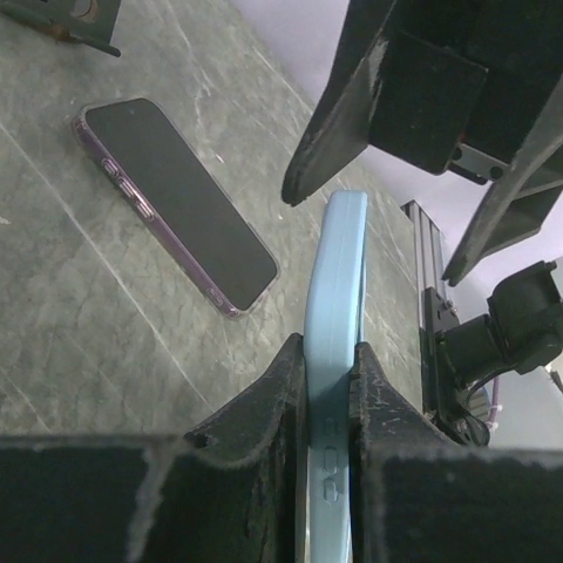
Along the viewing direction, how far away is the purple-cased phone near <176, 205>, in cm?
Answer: 30.6 cm.
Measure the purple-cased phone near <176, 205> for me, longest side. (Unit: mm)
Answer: 146 mm.
